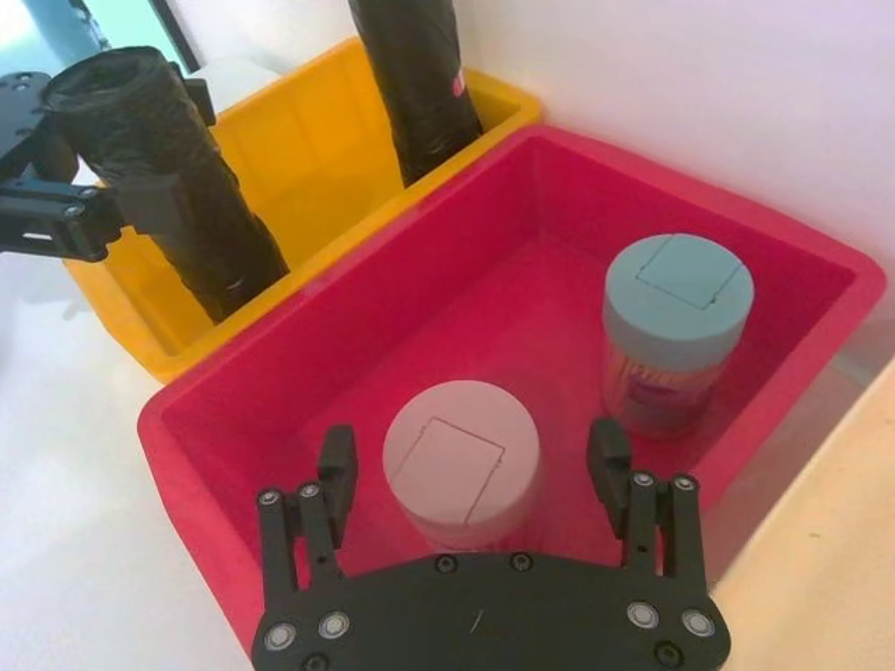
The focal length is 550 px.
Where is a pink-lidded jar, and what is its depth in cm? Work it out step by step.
Position in the image: (462, 469)
Edge pixels: (383, 464), (539, 464)
Size in the image = 539 - 383 = 156 px
True size ≈ 4.7 cm
Depth = focal length · true size / size in the image = 550 · 4.7 / 156 = 16.6 cm
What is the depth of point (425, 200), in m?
0.27
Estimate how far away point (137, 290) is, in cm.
33.8
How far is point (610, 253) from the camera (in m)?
0.29
